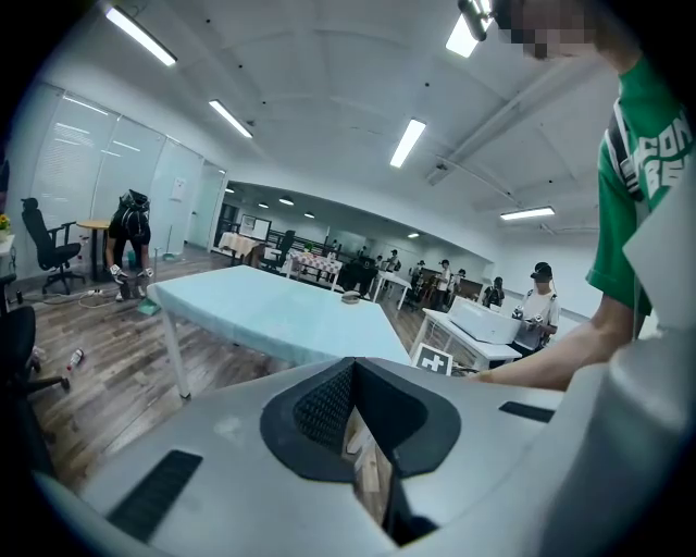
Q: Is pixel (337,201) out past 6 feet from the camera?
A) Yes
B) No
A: A
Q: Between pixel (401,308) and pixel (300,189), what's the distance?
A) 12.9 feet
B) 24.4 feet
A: A
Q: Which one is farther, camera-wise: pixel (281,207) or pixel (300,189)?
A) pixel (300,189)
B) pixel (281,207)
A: B
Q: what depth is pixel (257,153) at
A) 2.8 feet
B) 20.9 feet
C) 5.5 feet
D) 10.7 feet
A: D
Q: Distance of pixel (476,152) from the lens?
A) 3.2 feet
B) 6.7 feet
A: B
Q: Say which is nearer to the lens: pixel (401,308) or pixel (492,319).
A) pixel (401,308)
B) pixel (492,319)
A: B
